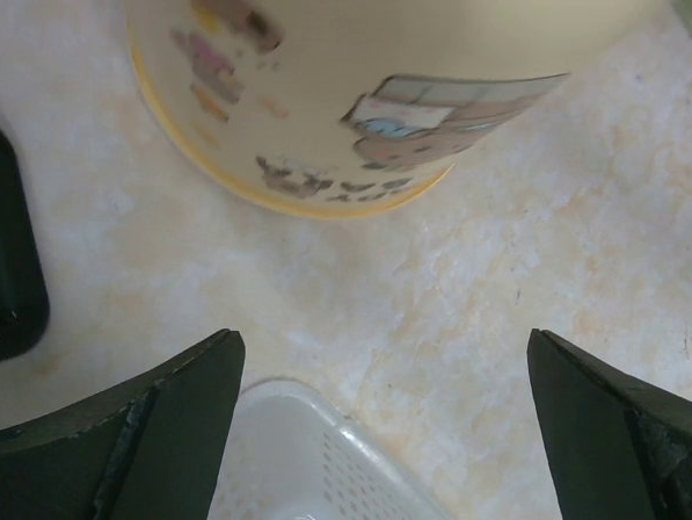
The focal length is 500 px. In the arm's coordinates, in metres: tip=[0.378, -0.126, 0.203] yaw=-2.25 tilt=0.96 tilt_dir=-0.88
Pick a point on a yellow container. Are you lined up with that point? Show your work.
Yellow container: pixel (326, 99)
Where the gripper would land, going straight down: (302, 325)
Offset right in the image ≈ -0.016 m (measured parallel to the ground, though from here the point appears right of the landing spot)
Offset up in the image ≈ 0.080 m
Image right, in the arm's axes = (cos(yaw), sin(yaw)) = (cos(-2.25), sin(-2.25)) = (-0.628, -0.778)
Image up, in the arm's axes = (-sin(yaw), cos(yaw)) = (0.778, -0.628)
Move = offset right * image right + offset up * image up = -0.016 * (-0.628, -0.778) + 0.080 * (0.778, -0.628) = (0.072, -0.038) m
Goal = tip + move = (0.378, -0.126) + (0.072, -0.038) = (0.450, -0.164) m
Distance to move = sqrt(0.072^2 + (-0.038)^2) = 0.081 m
Lined up (within 0.02 m)? 0.081 >= 0.02, so no
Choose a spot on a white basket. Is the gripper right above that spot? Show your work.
White basket: pixel (315, 496)
Where the gripper would land, going straight down: (302, 325)
Offset right in the image ≈ -0.004 m
Offset up in the image ≈ -0.080 m
Image right, in the arm's axes = (cos(yaw), sin(yaw)) = (cos(-2.25), sin(-2.25)) = (-0.628, -0.778)
Image up, in the arm's axes = (-sin(yaw), cos(yaw)) = (0.778, -0.628)
Move = offset right * image right + offset up * image up = -0.004 * (-0.628, -0.778) + (-0.080) * (0.778, -0.628) = (-0.060, 0.053) m
Goal = tip + move = (0.378, -0.126) + (-0.060, 0.053) = (0.318, -0.073) m
Distance to move = sqrt((-0.060)^2 + 0.053^2) = 0.080 m
Lined up (within 0.02 m)? 0.080 >= 0.02, so no
